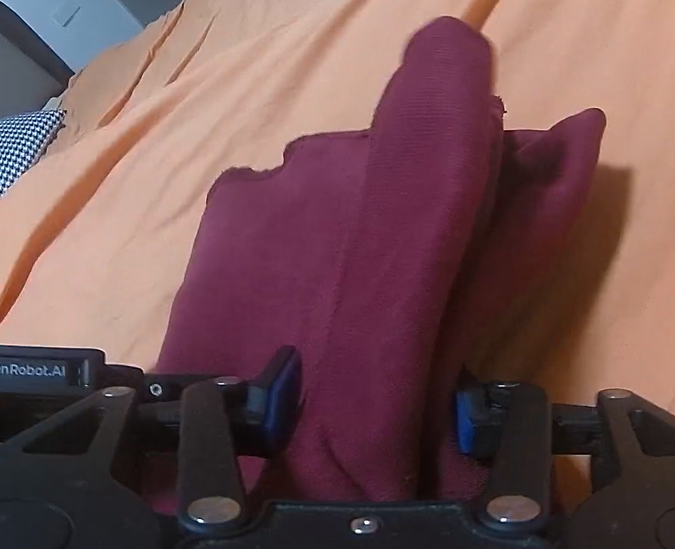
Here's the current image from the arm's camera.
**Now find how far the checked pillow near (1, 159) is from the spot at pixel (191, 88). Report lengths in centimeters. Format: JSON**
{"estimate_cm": 129.1}

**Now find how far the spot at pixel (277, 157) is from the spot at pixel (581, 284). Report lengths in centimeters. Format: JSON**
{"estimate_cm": 21.4}

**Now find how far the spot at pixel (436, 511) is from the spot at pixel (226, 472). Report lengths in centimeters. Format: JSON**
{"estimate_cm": 2.9}

